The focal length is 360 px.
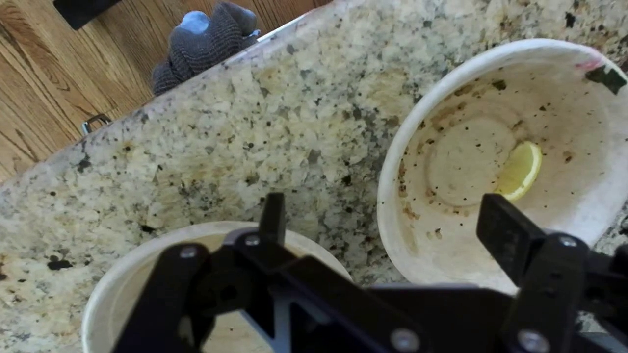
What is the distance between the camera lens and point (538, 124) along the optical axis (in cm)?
30.8

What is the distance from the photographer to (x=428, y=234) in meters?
0.323

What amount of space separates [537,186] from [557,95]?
0.086 m

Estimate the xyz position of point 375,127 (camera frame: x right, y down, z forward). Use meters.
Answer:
(0.048, -0.041, 0.293)

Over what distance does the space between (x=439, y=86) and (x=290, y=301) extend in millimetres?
185

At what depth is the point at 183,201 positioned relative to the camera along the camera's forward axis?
0.291 meters

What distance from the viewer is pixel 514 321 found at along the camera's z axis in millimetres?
74

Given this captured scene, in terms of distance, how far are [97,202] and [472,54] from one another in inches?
12.41

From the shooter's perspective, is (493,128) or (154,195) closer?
(154,195)

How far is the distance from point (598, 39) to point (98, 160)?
0.408 meters

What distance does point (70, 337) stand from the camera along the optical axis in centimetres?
32.1

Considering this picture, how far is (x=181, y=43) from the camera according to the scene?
36.1cm

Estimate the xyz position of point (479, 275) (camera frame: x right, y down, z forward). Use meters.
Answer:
(0.141, 0.085, 0.312)

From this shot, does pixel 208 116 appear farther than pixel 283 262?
Yes

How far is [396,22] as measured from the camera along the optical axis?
0.266 meters

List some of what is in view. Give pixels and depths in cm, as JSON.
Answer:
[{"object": "lemon wedge", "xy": [521, 172], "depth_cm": 31.1}]

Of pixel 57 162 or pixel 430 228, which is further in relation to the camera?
pixel 430 228

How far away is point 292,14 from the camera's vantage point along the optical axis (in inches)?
44.22
